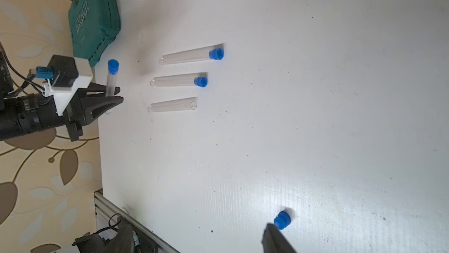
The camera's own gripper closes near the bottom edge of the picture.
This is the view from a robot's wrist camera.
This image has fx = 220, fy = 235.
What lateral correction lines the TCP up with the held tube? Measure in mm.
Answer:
Left: 170 mm
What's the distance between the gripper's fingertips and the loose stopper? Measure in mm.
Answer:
219 mm
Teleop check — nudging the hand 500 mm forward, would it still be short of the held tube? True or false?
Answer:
False
